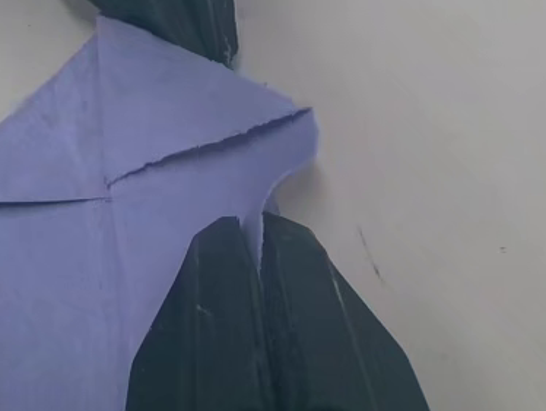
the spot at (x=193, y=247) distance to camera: 85 millimetres.
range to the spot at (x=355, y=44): 134 millimetres.
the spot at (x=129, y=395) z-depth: 64 millimetres.
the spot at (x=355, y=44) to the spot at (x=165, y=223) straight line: 64 millimetres.
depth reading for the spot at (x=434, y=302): 107 millimetres.
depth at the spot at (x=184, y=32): 118 millimetres.
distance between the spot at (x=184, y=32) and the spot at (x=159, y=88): 15 millimetres.
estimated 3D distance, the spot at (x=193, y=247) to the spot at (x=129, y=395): 26 millimetres.
